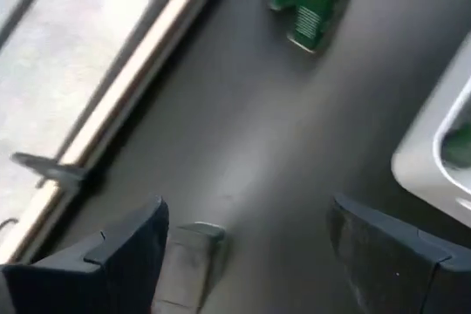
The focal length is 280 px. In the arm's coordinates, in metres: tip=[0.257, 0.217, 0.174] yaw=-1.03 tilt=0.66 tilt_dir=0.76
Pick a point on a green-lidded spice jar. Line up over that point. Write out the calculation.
Green-lidded spice jar: at (468, 149)
Where the gripper would land: (261, 229)
Gap right in the picture: about 0.152 m
Gap up in the picture: about 0.051 m
Picture right, in the arm's axes = (cos(yaw), sin(yaw)) = (cos(-1.03), sin(-1.03)) = (0.515, -0.857)
Picture up, in the arm's axes = (-sin(yaw), cos(yaw)) = (0.857, 0.515)
Move = gap right * picture right + gap up * picture up = 0.152 * (0.515, -0.857) + 0.051 * (0.857, 0.515) = (0.122, -0.104) m
Goal = tip + move = (0.257, 0.217) + (0.122, -0.104) = (0.379, 0.113) m
Distance to move = sqrt(0.122^2 + (-0.104)^2) = 0.160 m
Lined up to begin with (within 0.02 m)? 0.160 >= 0.02, so no
